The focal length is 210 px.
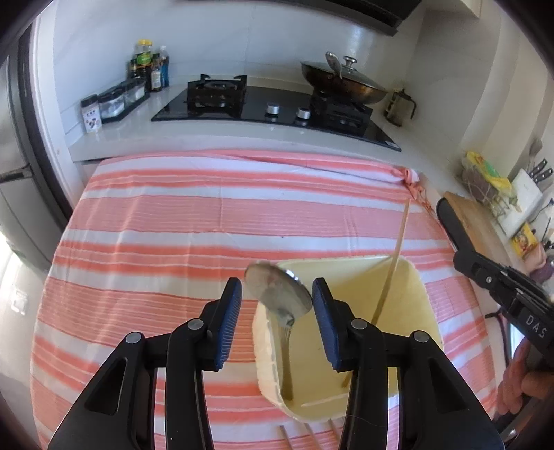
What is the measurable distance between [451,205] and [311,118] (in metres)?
0.47

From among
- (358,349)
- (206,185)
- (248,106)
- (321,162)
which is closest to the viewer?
(358,349)

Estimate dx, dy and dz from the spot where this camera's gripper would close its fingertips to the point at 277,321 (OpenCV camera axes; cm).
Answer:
(0.2, 2.9, 0.8)

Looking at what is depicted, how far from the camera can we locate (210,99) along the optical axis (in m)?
0.55

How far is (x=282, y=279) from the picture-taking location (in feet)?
0.41

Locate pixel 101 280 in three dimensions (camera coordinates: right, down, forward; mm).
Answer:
(-258, 76, 234)

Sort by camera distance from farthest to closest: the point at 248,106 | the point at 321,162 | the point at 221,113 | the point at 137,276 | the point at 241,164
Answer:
the point at 248,106 → the point at 221,113 → the point at 321,162 → the point at 241,164 → the point at 137,276

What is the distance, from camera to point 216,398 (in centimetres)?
17.9

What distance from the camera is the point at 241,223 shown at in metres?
0.34

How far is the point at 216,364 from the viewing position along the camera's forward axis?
0.06 m

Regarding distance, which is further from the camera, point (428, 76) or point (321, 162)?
point (428, 76)

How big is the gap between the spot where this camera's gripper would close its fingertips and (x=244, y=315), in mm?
149

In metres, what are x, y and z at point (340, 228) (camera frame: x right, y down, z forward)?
(0.118, 0.000, 0.375)

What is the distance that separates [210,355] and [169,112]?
2.059 feet

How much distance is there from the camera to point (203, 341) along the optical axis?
2.75 inches

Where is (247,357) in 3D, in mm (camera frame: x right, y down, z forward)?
(-32, 152, 220)

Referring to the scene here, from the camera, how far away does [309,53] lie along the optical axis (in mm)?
698

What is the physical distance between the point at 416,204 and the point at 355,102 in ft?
1.22

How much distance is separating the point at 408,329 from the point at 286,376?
0.15 m

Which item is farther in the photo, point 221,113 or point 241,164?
point 221,113

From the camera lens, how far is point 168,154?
1.333 feet

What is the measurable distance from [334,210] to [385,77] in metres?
0.91

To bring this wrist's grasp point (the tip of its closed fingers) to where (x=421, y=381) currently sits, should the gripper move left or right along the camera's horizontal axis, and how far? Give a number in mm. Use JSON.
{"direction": "right", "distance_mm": 48}

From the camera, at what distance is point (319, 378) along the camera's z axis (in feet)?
0.70

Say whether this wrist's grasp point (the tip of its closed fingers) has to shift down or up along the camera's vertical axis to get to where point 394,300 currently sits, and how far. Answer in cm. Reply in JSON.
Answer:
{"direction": "down", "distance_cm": 4.1}

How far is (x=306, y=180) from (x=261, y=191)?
109 mm

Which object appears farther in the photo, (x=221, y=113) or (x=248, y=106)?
(x=248, y=106)
